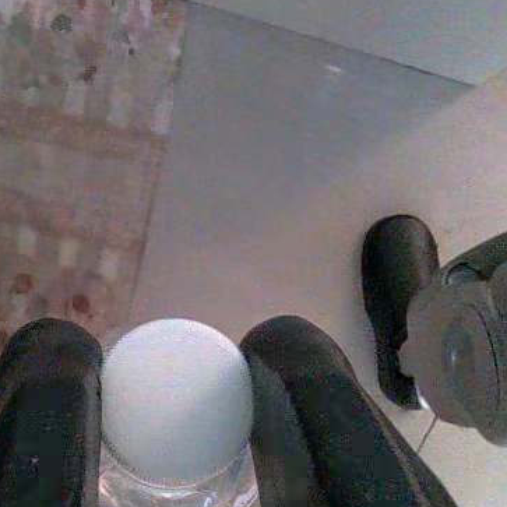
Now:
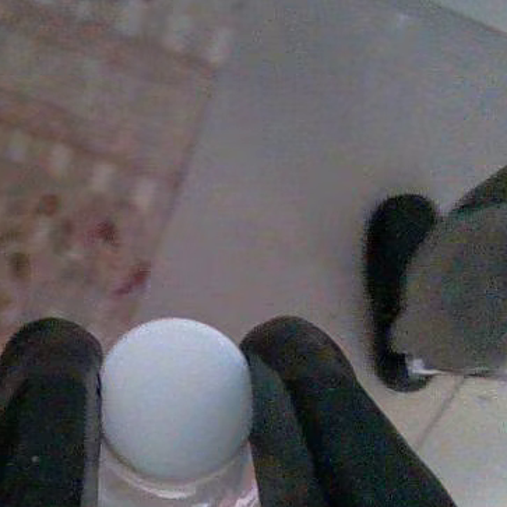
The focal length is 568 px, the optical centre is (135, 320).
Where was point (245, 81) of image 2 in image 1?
[190, 148]
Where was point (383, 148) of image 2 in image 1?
[332, 197]
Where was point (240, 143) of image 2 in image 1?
[194, 207]
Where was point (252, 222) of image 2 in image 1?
[215, 281]
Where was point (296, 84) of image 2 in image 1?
[240, 145]
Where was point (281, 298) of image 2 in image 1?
hidden
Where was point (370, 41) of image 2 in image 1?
[306, 95]
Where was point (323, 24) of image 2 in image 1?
[258, 85]
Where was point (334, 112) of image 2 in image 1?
[280, 167]
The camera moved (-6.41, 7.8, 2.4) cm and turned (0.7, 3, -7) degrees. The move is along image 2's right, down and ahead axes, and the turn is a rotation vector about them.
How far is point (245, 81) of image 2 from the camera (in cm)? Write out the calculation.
Same point in image 1: (190, 148)
Lens distortion: small
Without the rotation = (190, 148) rotated by (-0.7, -3, 7) degrees = (180, 162)
Parallax in y = 162 − 81 = 81 px
Pixels from centre = 162 − 320 = -158 px
Depth = (focal length × move down − pixels from centre × move ahead) / parallax = (568 × 7.8 − (-158) × 2.4) / 81 = (4430.4 − (-379.2)) / 81 = 4809.6 / 81 = 59.4 cm
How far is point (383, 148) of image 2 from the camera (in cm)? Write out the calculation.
Same point in image 1: (332, 197)
Lens distortion: small
Without the rotation = (332, 197) rotated by (-0.7, -3, 7) degrees = (312, 229)
Parallax in y = 229 − 148 = 81 px
Pixels from centre = 229 − 320 = -91 px
Depth = (focal length × move down − pixels from centre × move ahead) / parallax = (568 × 7.8 − (-91) × 2.4) / 81 = (4430.4 − (-218.4)) / 81 = 4648.8 / 81 = 57.4 cm
